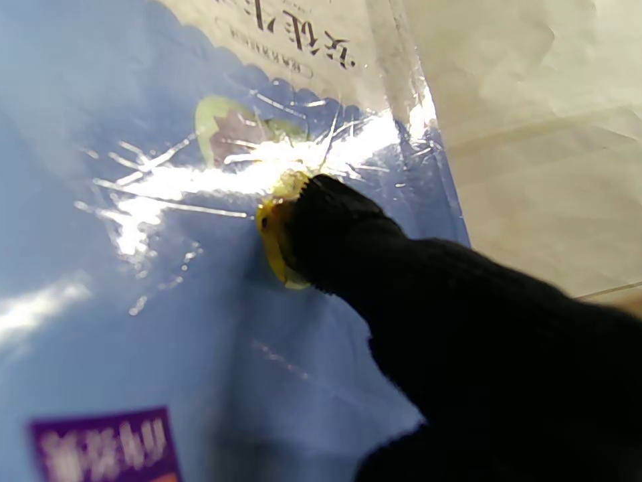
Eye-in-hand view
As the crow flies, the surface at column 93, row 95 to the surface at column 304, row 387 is 4.1 inches.
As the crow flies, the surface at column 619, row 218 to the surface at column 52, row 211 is 24.2 inches.
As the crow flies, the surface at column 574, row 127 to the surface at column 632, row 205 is 4.9 inches.
